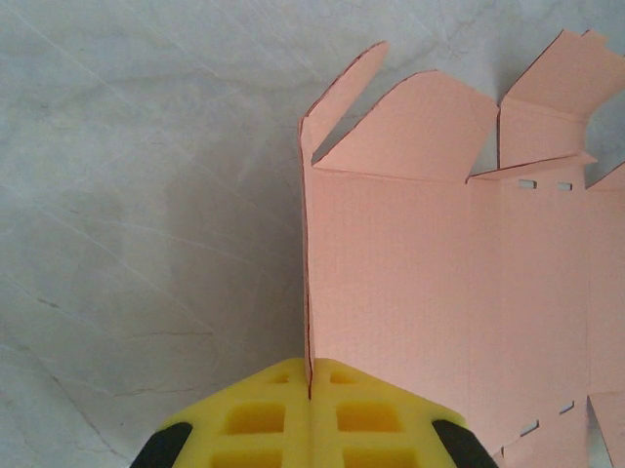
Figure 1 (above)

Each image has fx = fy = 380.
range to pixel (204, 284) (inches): 4.9
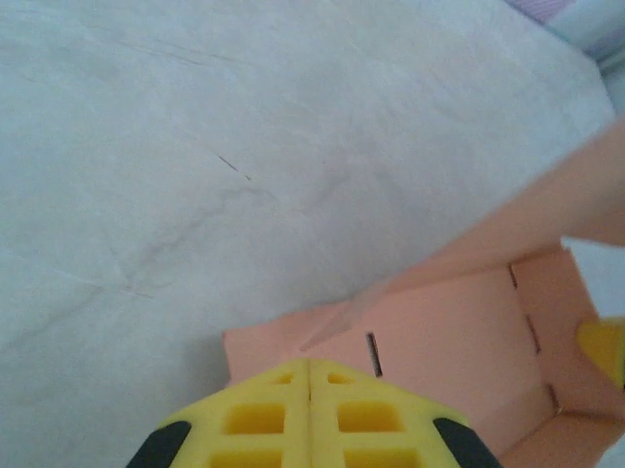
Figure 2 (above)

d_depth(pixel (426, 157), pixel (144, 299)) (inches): 4.7
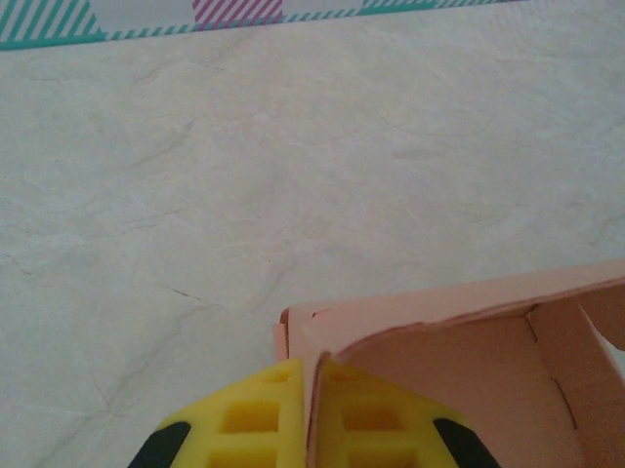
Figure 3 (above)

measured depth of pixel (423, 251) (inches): 9.8
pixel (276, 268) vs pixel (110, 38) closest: pixel (276, 268)
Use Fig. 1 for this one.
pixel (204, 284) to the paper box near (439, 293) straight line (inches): 4.1
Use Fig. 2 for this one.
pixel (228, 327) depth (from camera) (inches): 5.9
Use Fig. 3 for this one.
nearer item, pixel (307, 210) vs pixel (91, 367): pixel (91, 367)
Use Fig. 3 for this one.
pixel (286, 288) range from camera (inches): 9.0
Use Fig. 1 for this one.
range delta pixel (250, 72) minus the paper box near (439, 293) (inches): -1.5
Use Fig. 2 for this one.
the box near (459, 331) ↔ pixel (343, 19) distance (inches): 8.4
